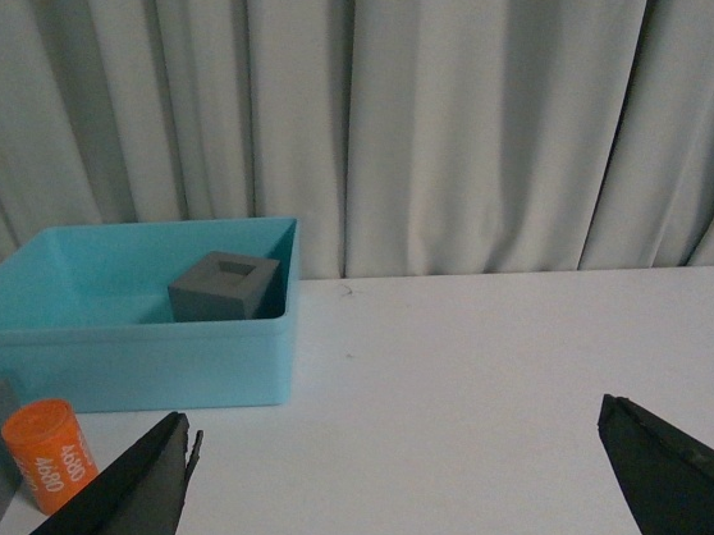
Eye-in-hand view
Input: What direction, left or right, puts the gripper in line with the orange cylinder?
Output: left
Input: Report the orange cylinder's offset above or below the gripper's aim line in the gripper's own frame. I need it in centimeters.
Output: 18.9 down
